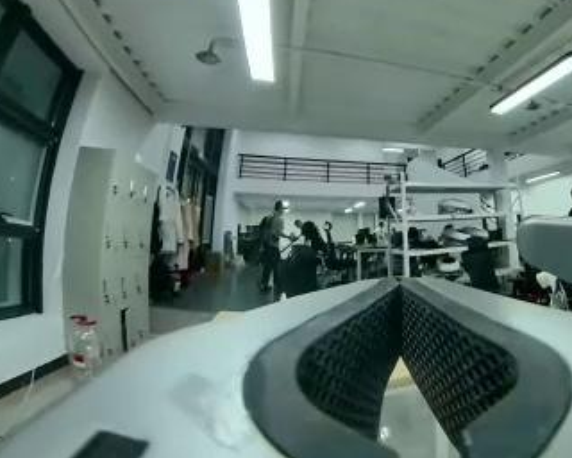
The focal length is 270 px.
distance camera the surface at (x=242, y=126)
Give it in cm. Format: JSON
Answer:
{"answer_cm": 346.9}
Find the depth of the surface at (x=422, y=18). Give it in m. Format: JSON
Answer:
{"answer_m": 1.425}
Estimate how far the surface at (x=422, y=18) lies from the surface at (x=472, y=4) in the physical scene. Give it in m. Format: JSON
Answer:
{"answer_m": 0.406}
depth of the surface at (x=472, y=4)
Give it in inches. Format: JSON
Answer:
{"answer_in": 44.6}
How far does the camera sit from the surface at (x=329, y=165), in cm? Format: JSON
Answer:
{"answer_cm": 465.1}
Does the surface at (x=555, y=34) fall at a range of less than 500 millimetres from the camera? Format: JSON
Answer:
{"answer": false}
